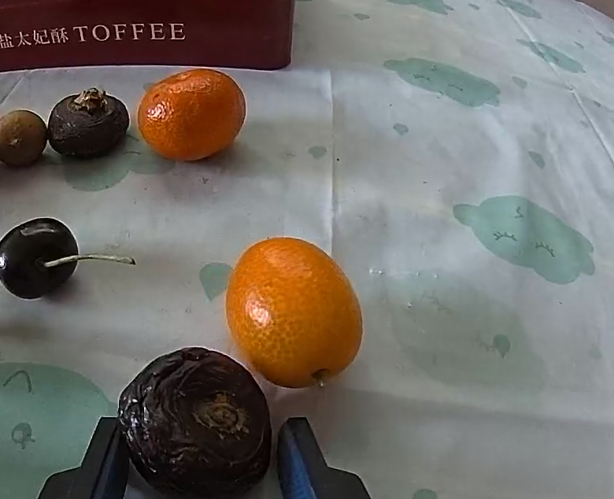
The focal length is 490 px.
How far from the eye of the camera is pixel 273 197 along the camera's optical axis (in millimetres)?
185

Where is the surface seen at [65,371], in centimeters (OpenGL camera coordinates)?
(-7.1, -3.6, -12.7)

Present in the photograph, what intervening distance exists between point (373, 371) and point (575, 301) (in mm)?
99

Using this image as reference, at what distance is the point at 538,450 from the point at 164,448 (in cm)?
11.7

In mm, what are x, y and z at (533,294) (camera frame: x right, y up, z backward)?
(90, -15, -175)

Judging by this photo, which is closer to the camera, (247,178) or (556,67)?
(247,178)

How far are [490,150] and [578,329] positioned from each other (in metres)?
0.101

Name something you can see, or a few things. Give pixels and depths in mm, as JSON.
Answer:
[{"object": "dark wrinkled fruit", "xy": [194, 436], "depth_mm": 96}, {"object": "toffee tin", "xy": [110, 35], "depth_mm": 227}]

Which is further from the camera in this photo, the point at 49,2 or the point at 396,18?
the point at 396,18

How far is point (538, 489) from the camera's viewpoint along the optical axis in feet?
0.414

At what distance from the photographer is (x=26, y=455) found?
10.8cm

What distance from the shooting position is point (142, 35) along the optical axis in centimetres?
23.0

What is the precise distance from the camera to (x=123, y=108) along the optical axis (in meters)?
0.193

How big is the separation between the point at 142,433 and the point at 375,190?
136 millimetres

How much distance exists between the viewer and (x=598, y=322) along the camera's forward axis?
0.173 metres

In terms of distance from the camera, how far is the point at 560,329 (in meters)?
0.167

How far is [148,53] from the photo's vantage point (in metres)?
0.237

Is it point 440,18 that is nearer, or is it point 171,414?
point 171,414
